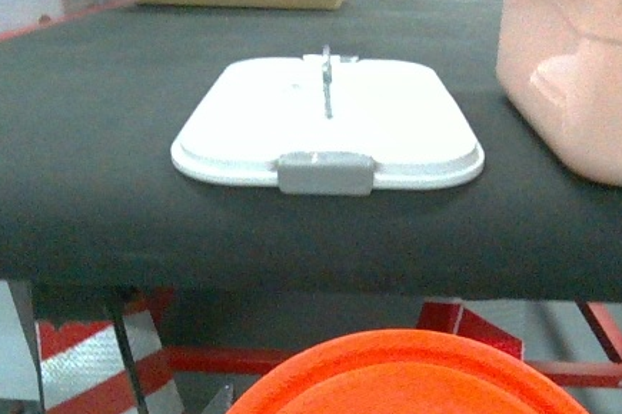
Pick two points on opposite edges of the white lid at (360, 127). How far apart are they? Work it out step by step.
Actual span ≈ 23.1 cm
Edge pixels: (192, 117), (473, 134)
Apparent span = √((473 − 192)² + (134 − 117)²) = 282 px
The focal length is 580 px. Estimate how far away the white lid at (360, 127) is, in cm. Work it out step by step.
Distance from the camera = focal length × actual span ÷ apparent span = 580 × 23.1 ÷ 282 = 47.5 cm
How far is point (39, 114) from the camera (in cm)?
54.9
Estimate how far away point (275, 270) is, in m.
0.41
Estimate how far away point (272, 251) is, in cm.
40.6
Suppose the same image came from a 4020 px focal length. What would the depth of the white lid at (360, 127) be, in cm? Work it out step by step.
Distance from the camera = focal length × actual span ÷ apparent span = 4020 × 23.1 ÷ 282 = 329.3 cm
